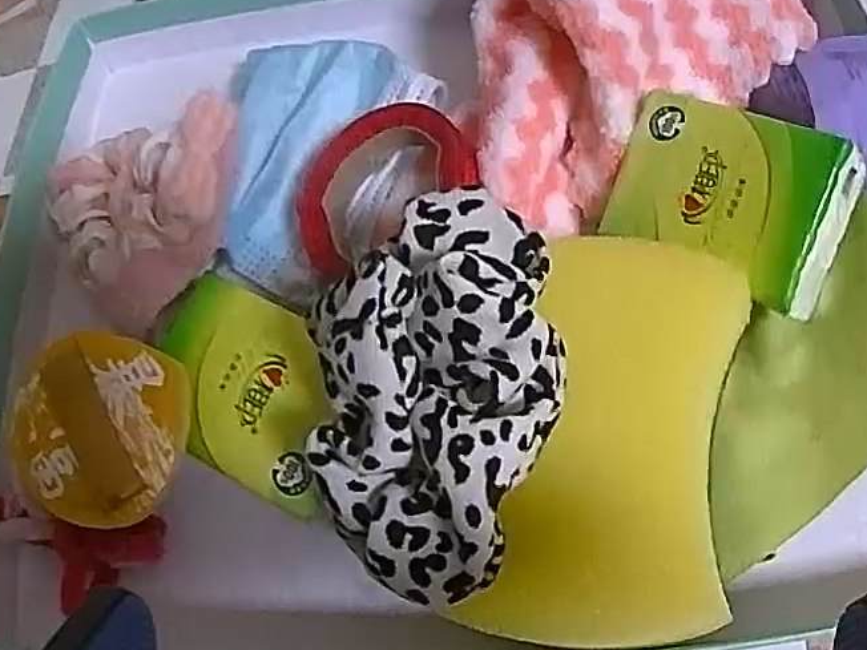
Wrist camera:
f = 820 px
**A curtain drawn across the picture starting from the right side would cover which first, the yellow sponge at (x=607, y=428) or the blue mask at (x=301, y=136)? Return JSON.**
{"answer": "the yellow sponge"}

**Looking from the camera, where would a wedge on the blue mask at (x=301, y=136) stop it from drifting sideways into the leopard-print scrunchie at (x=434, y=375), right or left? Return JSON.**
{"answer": "right"}

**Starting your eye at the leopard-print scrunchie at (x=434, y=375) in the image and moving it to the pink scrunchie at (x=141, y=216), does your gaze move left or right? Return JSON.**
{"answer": "left"}

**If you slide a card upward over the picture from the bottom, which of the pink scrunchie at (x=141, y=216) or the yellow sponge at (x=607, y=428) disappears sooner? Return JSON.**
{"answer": "the yellow sponge"}

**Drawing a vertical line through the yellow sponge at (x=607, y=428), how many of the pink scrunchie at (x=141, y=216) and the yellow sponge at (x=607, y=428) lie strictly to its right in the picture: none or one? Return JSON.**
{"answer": "none"}

